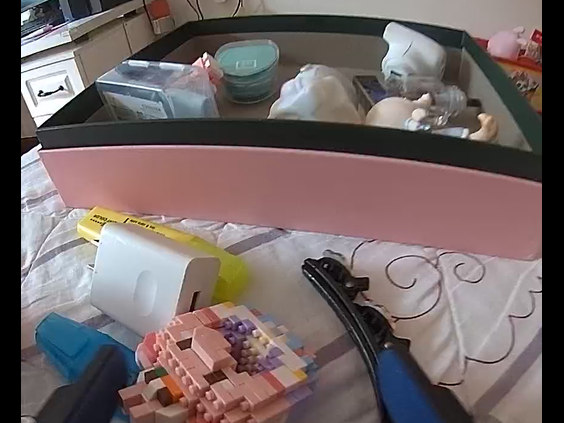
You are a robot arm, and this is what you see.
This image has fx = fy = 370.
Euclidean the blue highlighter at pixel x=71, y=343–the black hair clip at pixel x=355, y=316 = 11.1 cm
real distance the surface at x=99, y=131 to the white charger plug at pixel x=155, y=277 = 9.2 cm
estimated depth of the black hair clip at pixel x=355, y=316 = 13.5 cm
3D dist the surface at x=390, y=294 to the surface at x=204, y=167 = 10.1 cm
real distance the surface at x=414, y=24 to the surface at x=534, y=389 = 31.0 cm
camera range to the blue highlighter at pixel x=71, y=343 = 12.0 cm
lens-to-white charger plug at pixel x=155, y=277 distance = 12.8 cm
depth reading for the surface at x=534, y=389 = 10.7 cm
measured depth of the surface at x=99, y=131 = 17.2 cm
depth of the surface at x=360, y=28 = 31.7 cm
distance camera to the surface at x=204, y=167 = 17.0 cm
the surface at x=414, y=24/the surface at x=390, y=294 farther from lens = The surface at x=414, y=24
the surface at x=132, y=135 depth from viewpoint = 16.9 cm
